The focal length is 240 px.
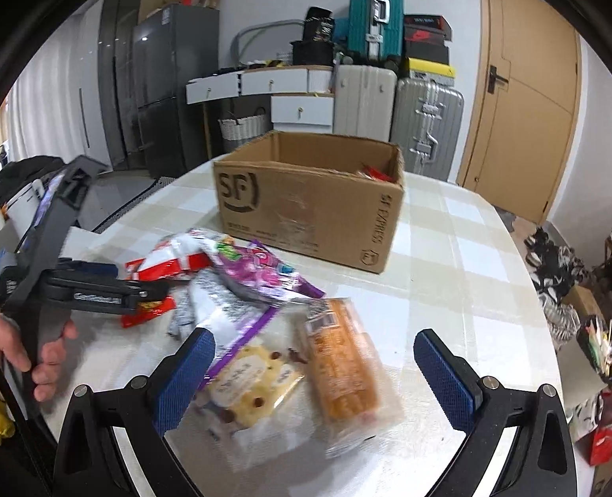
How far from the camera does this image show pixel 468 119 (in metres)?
1.227

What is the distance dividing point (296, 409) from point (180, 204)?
336mm

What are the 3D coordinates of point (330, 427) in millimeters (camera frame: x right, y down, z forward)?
(13, 100, 109)

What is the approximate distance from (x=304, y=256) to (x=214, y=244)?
0.348 feet

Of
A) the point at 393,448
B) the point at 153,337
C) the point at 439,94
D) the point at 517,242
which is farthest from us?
the point at 517,242

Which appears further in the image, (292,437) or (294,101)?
(294,101)

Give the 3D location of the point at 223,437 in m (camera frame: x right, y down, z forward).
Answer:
(-0.055, 0.121, 0.116)

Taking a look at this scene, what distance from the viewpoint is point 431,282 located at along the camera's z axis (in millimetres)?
232

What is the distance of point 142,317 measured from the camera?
0.594 feet

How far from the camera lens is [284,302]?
0.605 ft

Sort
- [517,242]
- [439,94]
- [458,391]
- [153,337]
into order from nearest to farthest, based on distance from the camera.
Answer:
[458,391], [153,337], [439,94], [517,242]

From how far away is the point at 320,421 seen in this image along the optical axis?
13.1cm

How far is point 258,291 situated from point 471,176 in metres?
1.877

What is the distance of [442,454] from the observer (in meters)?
0.101

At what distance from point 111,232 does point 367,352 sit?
39.1cm

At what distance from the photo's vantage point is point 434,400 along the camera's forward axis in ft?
0.443

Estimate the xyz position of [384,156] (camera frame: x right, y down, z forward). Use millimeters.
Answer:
(105, -126, 302)

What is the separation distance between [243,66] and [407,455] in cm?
169.9

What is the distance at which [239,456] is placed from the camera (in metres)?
0.108

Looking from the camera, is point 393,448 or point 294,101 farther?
point 294,101

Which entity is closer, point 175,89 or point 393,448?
point 393,448

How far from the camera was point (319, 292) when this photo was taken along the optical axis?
8.62 inches

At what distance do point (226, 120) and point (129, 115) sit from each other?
45.53 inches
